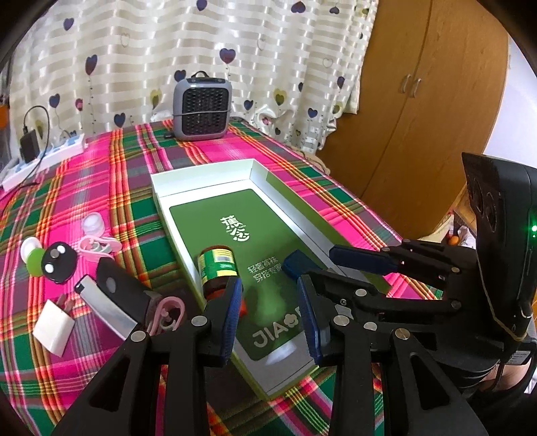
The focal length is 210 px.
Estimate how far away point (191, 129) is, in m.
0.35
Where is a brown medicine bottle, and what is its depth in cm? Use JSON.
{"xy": [217, 272], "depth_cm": 14.8}
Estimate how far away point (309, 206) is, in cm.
22.6
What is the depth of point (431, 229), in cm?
70.8
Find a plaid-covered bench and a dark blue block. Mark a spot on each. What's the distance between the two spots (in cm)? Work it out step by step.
Plaid-covered bench: pixel (336, 201), depth ≈ 31.4 cm
Dark blue block: pixel (297, 263), depth ≈ 18.7 cm
Gap across the image ≈ 11.0 cm
Depth gap = 31.4 - 18.7 = 12.7 cm
Distance = √(gap across the image² + depth gap²) = √(11.0² + 12.7²) = 16.8 cm
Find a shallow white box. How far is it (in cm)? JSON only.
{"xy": [201, 174], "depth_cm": 24.8}
